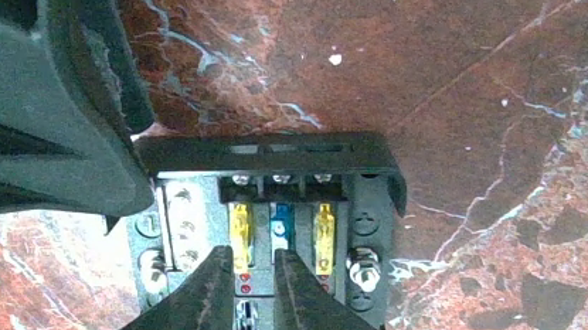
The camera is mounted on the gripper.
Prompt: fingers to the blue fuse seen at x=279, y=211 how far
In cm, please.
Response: 2.3 cm.

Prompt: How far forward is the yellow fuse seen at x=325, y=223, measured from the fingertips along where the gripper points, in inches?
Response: 0.6 in.

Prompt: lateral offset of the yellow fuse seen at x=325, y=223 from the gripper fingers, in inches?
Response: Right 1.0 in.

